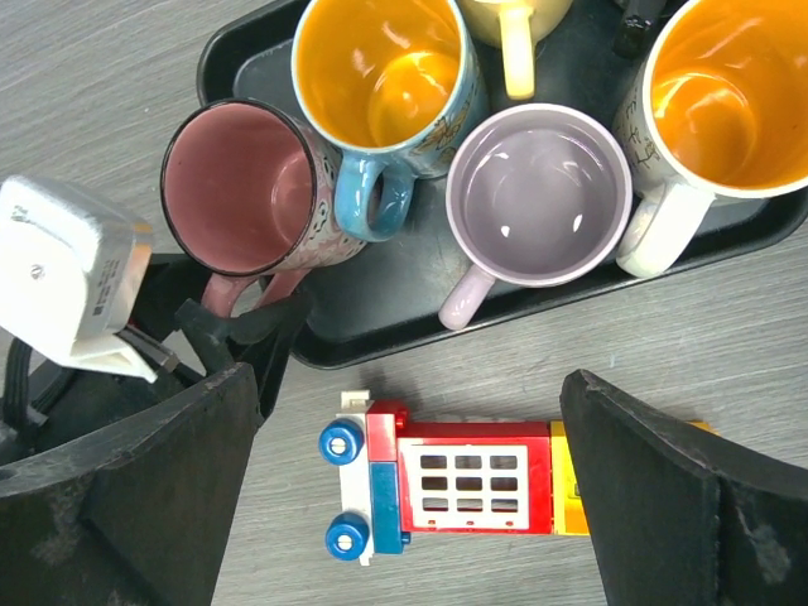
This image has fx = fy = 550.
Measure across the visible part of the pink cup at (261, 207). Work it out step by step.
Actual size: about 10.3 cm
Edge pixels: (217, 103), (295, 288)
Size in pixels = sqrt((295 - 217)^2 + (288 - 103)^2) = 201 px
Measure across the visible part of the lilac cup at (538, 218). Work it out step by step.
Actual size: about 8.8 cm
Edge pixels: (447, 213), (625, 223)
Size in pixels = sqrt((625 - 447)^2 + (223 - 213)^2) = 178 px
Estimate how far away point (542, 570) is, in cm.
38.4
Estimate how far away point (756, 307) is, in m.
0.333
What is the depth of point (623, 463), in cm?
10.5
